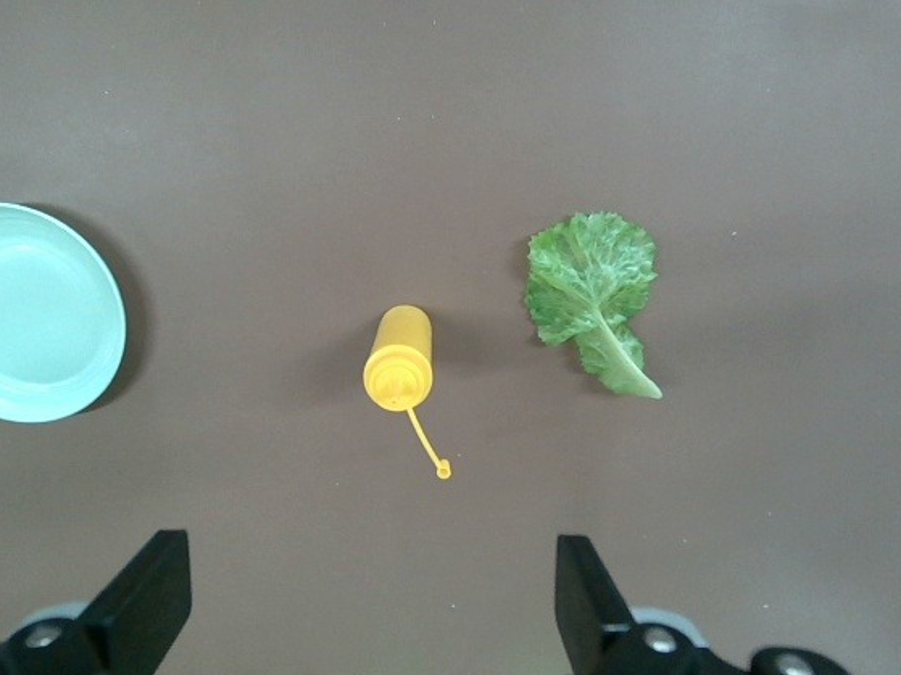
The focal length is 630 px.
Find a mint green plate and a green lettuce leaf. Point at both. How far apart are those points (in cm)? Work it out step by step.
Mint green plate: pixel (13, 314), depth ≈ 56.1 cm
Green lettuce leaf: pixel (593, 271), depth ≈ 52.7 cm
Difference across the image ≈ 51.7 cm
Depth difference = 56.1 − 52.7 = 3.4 cm
Straight-line distance = √(difference across the image² + depth difference²) = √(51.7² + 3.4²) = 51.8 cm
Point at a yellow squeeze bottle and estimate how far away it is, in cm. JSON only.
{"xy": [400, 374], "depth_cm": 41.6}
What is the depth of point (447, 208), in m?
0.533
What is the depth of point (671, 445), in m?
0.587
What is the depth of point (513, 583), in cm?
63.0
